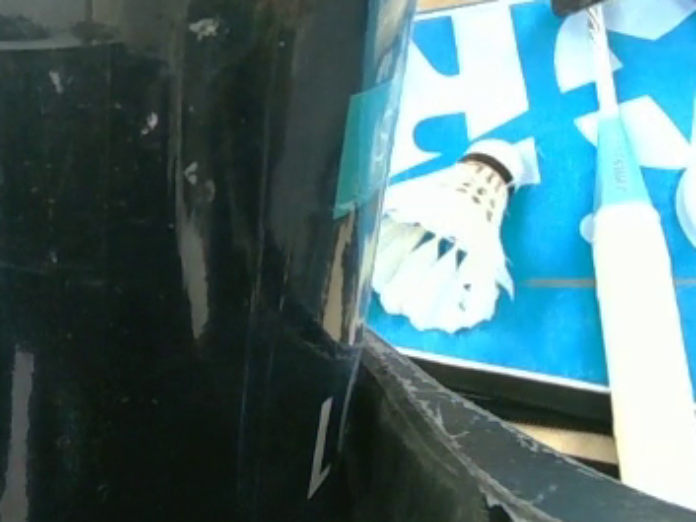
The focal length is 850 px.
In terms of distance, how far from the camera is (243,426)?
0.10 metres

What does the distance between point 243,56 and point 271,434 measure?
4.5 cm

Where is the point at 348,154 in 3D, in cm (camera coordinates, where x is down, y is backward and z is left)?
(-1.1, -9.1, 0.0)

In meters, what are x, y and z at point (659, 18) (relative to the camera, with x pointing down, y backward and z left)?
(-0.111, -0.412, -0.139)

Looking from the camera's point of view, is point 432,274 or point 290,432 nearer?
point 290,432

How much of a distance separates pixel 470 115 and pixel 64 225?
0.34 meters

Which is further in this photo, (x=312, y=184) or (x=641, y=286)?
(x=641, y=286)

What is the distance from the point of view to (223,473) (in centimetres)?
9.6

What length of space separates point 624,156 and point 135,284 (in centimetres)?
31.5

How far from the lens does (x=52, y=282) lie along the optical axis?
8.0cm

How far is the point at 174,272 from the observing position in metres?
0.08

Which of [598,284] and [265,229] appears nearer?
[265,229]

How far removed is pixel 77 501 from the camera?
91 millimetres

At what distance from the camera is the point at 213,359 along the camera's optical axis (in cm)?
8.9

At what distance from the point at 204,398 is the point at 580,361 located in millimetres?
277

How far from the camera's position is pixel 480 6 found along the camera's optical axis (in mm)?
429

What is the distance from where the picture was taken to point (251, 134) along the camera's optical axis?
8.0cm

